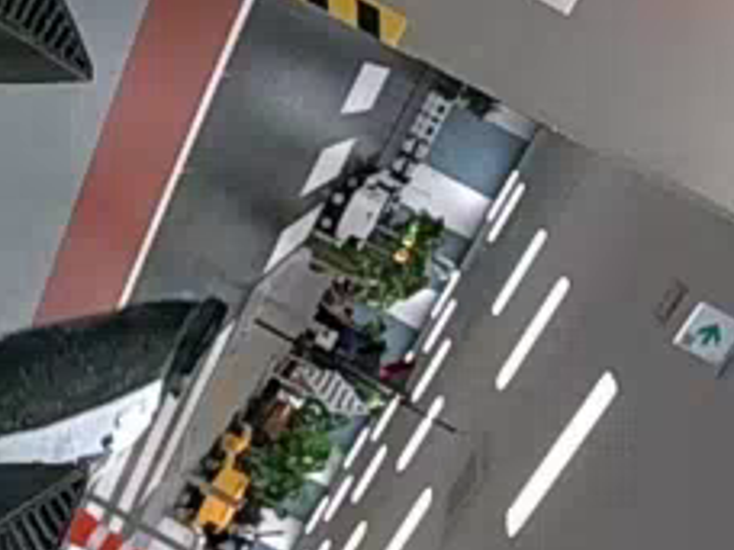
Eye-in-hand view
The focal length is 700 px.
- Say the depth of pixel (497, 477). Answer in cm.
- approx. 546.9 centimeters
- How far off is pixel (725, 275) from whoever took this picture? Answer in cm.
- approx. 365.3 centimeters
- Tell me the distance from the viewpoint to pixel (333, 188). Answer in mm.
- approx. 9043 millimeters
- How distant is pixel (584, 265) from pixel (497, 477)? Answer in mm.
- approx. 2115 millimeters
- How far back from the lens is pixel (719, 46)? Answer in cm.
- approx. 200.8 centimeters
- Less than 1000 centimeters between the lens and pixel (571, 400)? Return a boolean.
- true
